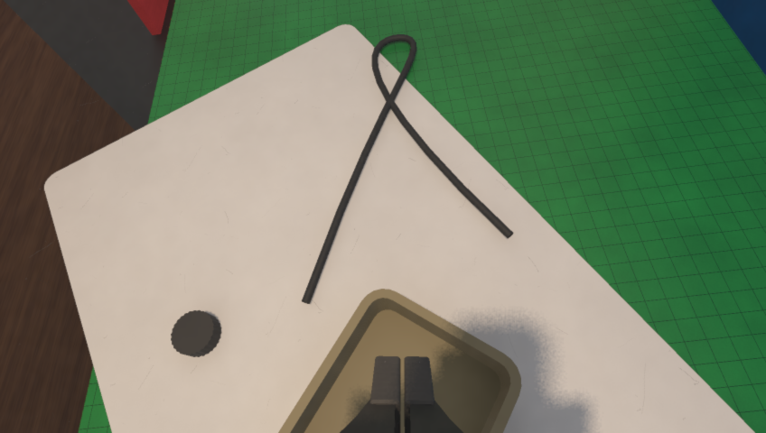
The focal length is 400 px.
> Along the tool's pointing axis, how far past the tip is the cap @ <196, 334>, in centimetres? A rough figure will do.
Around 17 cm forward.
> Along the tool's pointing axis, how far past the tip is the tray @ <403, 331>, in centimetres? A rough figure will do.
Around 18 cm forward.
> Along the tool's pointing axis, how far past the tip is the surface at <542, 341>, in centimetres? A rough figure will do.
Around 17 cm forward.
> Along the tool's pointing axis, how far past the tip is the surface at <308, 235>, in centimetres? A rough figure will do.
Around 23 cm forward.
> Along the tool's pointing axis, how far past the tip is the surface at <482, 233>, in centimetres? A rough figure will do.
Around 23 cm forward.
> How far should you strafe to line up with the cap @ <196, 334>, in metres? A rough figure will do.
Approximately 0.15 m left.
